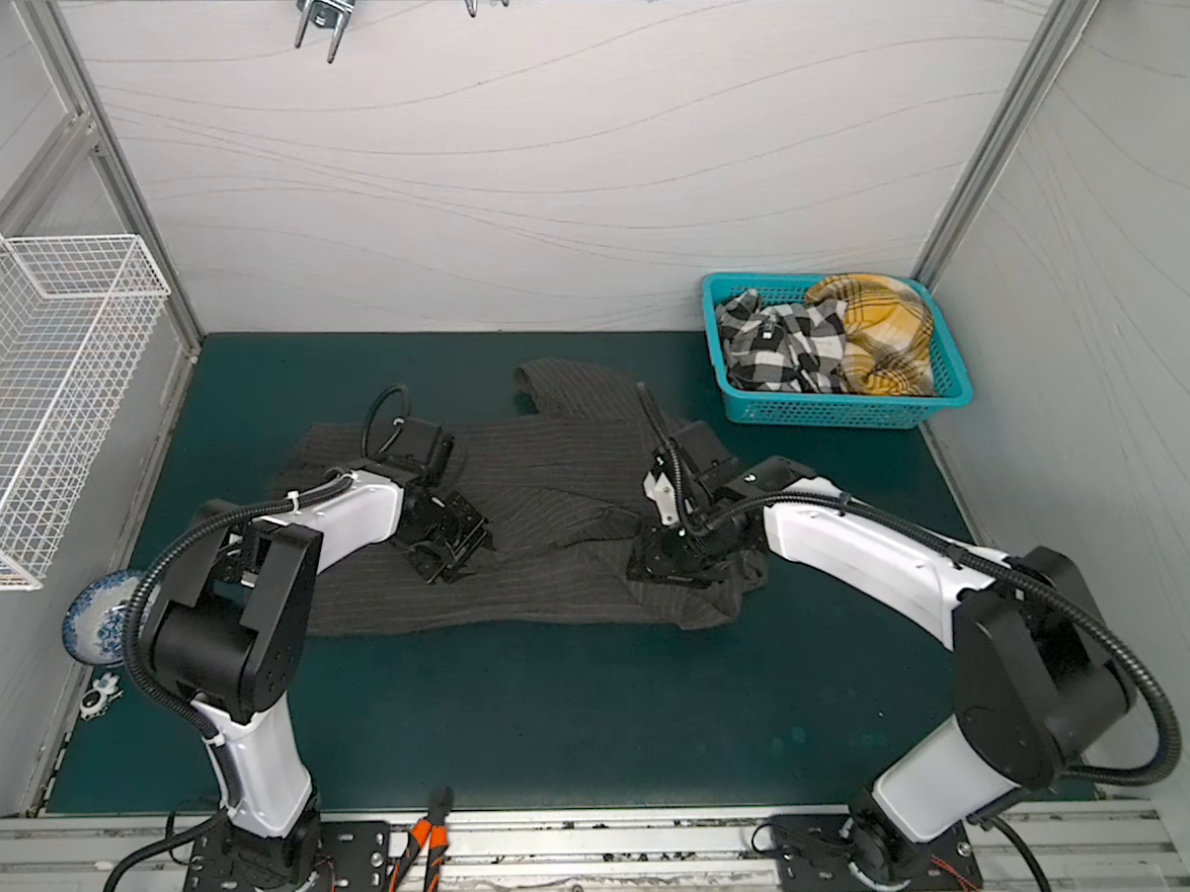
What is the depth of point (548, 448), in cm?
108.5
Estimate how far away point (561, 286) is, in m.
1.198
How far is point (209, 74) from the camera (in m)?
0.939
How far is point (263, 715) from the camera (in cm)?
50.2
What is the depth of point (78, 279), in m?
0.813
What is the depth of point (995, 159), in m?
1.012
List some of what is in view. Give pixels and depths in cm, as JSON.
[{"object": "orange black pliers", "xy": [431, 827], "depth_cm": 76.0}]
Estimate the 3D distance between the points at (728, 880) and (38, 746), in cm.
78.5
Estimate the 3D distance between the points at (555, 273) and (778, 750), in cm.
73.4
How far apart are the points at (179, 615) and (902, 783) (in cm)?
59.6
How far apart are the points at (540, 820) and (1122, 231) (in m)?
0.909
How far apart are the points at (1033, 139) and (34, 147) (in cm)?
125.6
